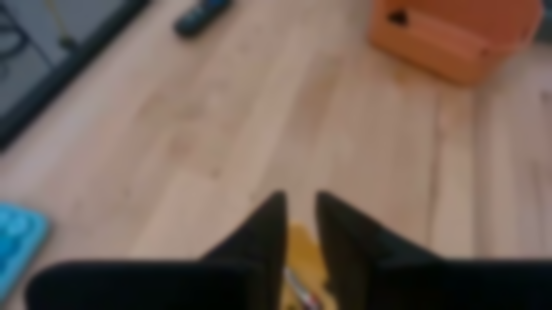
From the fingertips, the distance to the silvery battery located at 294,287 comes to 183 millimetres.
